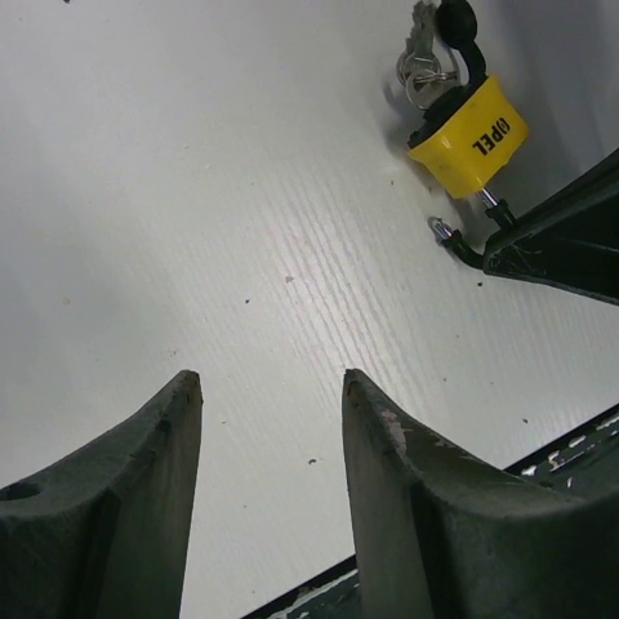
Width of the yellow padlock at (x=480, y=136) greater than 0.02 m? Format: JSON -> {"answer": true}
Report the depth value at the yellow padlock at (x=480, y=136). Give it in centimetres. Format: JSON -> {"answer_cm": 24.7}
